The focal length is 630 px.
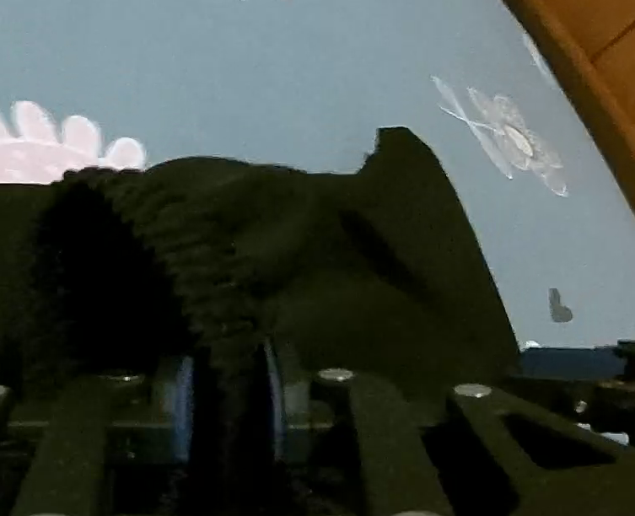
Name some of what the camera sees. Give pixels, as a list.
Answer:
- ribbed waistband (173, 253)

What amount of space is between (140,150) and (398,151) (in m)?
0.196

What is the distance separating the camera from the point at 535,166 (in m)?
0.690

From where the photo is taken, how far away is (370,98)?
505 mm

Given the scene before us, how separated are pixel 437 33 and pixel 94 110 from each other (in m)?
0.528

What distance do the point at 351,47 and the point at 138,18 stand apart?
22.5 cm

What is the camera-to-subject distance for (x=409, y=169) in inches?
17.02

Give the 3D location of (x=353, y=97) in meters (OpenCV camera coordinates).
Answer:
(0.030, -0.126, 0.487)

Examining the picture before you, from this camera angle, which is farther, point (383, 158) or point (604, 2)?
point (604, 2)

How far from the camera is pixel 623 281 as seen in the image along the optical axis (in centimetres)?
69.9

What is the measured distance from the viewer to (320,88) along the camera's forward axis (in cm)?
46.0

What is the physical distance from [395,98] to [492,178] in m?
0.128

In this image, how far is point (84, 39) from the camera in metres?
0.325

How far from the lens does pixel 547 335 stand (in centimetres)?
49.9

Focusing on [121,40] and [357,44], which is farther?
[357,44]

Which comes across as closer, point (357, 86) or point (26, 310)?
point (26, 310)

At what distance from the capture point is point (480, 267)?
435 mm

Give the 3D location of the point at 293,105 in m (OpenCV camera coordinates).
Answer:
(-0.015, -0.105, 0.426)
